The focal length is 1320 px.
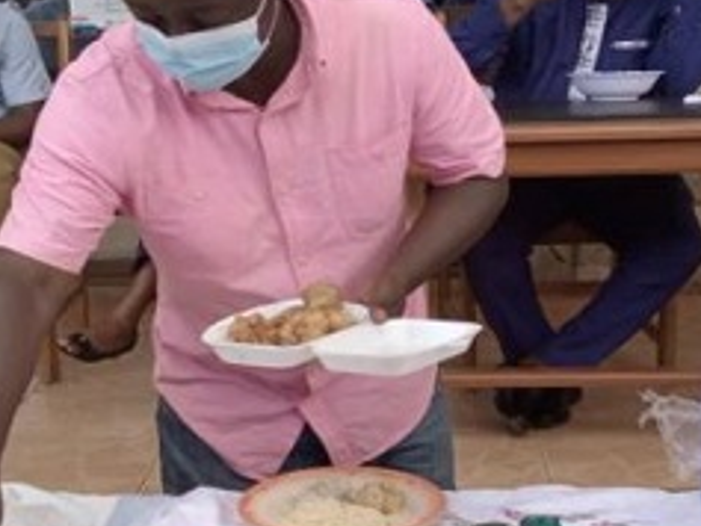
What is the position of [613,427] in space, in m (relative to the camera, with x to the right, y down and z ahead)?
(0.79, 0.49, 3.95)

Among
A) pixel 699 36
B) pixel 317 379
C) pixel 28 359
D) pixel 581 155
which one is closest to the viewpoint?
pixel 28 359

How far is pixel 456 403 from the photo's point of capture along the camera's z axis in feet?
13.7

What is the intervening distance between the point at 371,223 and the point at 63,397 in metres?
2.69

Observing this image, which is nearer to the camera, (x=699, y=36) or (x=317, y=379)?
(x=317, y=379)

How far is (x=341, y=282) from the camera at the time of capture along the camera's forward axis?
1804mm

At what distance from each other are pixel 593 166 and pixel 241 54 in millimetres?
1972

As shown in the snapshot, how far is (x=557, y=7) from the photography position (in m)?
4.08

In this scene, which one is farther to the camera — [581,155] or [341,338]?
[581,155]

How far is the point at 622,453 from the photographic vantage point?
12.2 ft

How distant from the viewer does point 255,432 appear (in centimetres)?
186

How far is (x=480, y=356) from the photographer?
14.6ft

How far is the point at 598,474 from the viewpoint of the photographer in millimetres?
3538

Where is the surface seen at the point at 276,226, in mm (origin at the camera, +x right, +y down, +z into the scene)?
(-98, -48, 1752)

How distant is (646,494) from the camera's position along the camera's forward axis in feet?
5.31

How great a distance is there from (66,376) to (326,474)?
3.00m

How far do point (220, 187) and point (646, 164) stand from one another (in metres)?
1.96

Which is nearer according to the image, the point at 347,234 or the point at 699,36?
the point at 347,234

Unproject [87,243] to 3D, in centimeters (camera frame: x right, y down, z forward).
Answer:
(-32, -2, 164)

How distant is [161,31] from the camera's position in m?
1.59

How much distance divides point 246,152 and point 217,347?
0.94 feet

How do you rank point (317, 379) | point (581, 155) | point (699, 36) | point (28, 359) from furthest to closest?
point (699, 36), point (581, 155), point (317, 379), point (28, 359)

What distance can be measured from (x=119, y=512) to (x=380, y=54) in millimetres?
688
